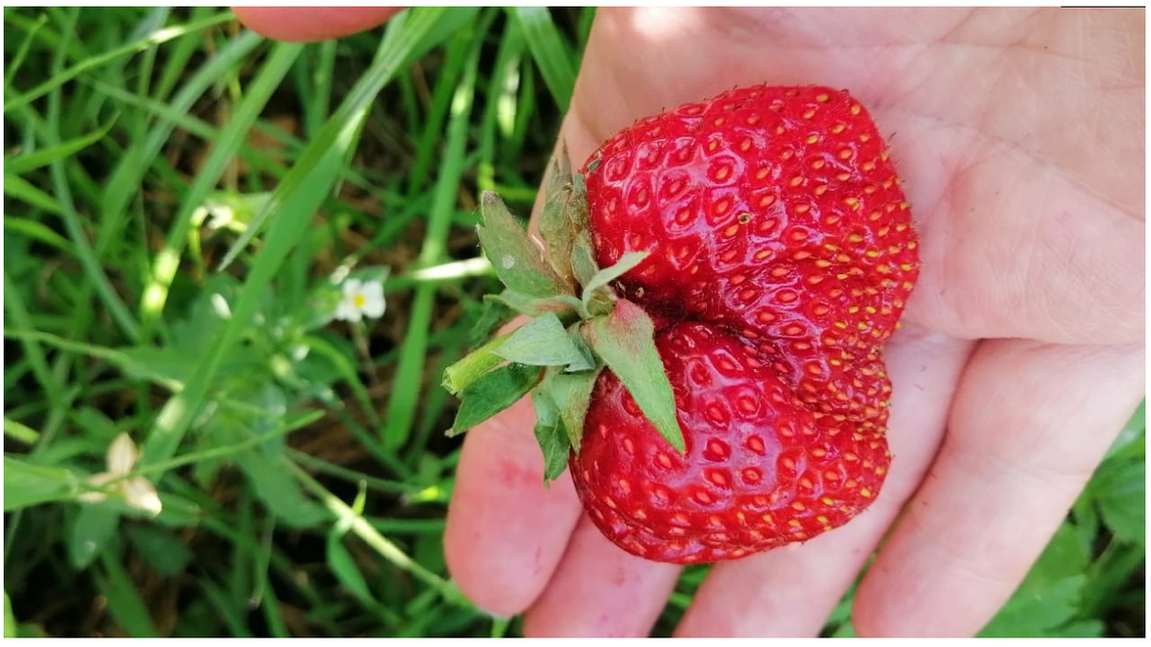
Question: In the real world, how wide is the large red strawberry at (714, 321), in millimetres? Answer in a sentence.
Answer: I'd say 63 mm.

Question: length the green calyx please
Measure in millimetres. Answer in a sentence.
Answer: I'd put the green calyx at 39 mm.

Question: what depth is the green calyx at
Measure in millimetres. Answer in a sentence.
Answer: It's roughly 195 mm from the lens.

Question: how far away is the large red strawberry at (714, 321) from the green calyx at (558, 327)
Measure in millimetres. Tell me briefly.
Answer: Around 25 mm.

